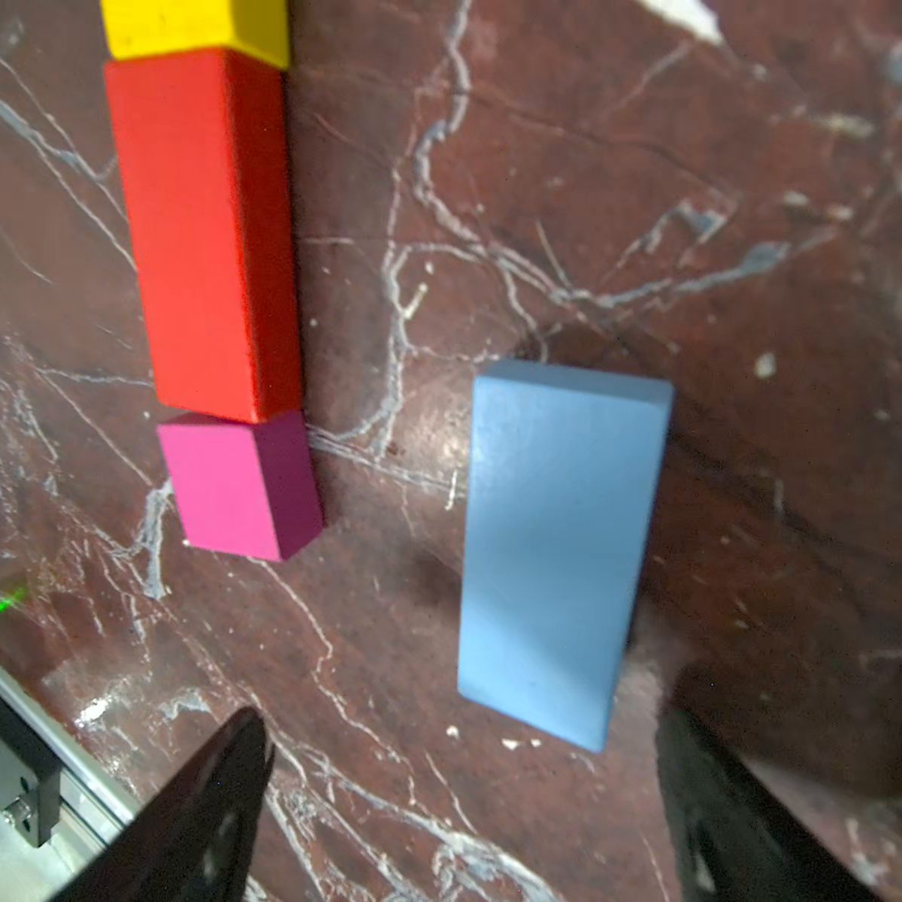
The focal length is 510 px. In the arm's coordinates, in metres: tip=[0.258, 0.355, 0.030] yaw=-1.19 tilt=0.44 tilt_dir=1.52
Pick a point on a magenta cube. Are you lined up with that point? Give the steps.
Magenta cube: at (235, 487)
Where the gripper would land: (470, 714)
Gap right in the picture ≈ -0.055 m
Gap up in the picture ≈ 0.036 m
Picture right, in the arm's axes = (cos(yaw), sin(yaw)) = (cos(-1.19), sin(-1.19)) = (0.372, -0.928)
Picture up, in the arm's axes = (-sin(yaw), cos(yaw)) = (0.928, 0.372)
Move = gap right * picture right + gap up * picture up = -0.055 * (0.372, -0.928) + 0.036 * (0.928, 0.372) = (0.013, 0.064) m
Target = tip + move = (0.258, 0.355) + (0.013, 0.064) = (0.271, 0.419) m
Distance to move = sqrt(0.013^2 + 0.064^2) = 0.065 m
Lined up (within 0.02 m)? 0.065 >= 0.02, so no
